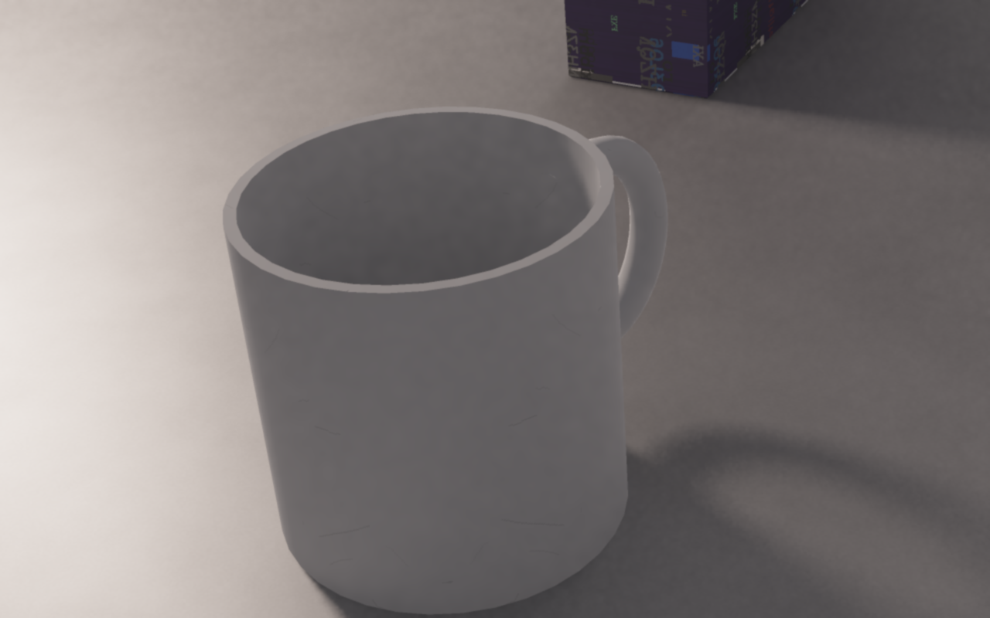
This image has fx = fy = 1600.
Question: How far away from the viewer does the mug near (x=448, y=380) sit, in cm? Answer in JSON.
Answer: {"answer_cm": 33.2}

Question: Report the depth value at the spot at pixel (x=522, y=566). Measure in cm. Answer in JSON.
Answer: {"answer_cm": 36.3}

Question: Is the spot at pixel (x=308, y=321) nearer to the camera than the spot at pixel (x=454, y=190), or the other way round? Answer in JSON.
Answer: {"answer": "spot at pixel (x=308, y=321)"}

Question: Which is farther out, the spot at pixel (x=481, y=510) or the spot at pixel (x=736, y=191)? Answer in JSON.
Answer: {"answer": "spot at pixel (x=736, y=191)"}

